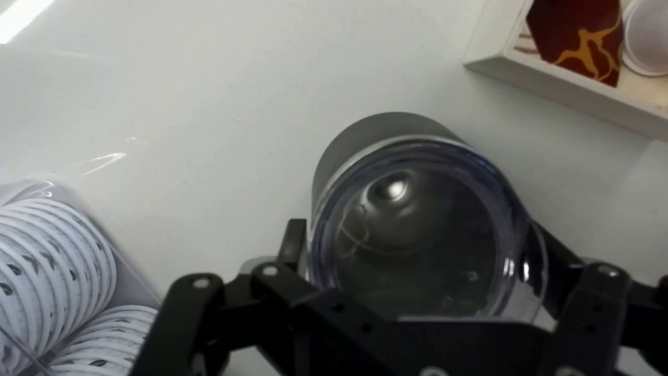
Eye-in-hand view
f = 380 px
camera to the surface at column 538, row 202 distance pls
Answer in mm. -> It's roughly 251 mm from the lens.
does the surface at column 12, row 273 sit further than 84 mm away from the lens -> yep
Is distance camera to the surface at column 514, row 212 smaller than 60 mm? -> nope
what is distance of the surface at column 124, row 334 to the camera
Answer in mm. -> It's roughly 246 mm from the lens.
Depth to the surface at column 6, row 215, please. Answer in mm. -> Looks like 225 mm.
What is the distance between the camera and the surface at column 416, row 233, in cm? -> Estimated at 19.4 cm.
